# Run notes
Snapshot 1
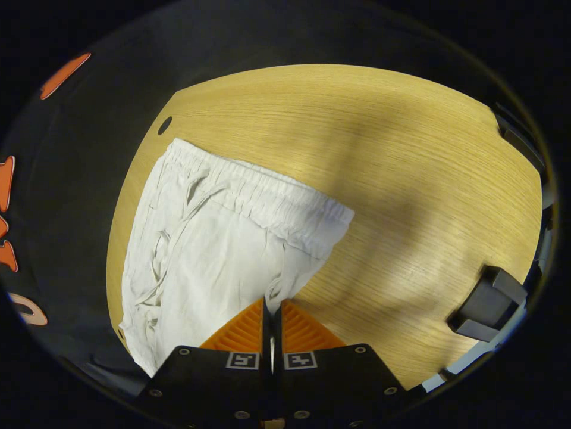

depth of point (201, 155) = 21.4 cm
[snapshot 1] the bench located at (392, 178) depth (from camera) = 12.0 cm
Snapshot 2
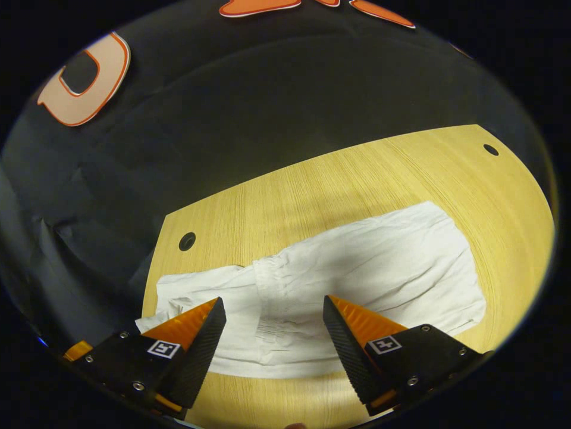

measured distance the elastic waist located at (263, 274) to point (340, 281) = 10.5 cm
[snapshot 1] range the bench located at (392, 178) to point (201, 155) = 21.4 cm
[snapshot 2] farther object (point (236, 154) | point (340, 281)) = point (236, 154)
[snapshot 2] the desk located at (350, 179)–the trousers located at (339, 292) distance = 26.1 cm
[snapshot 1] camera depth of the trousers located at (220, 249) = 16.5 cm
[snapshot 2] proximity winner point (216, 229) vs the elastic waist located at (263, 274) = the elastic waist located at (263, 274)
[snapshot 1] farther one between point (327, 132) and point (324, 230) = point (327, 132)
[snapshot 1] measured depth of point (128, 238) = 31.0 cm
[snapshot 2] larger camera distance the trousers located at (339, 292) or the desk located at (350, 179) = the desk
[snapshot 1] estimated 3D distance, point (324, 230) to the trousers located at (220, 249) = 9.7 cm
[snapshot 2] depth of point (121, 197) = 38.2 cm
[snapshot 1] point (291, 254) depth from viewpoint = 13.7 cm
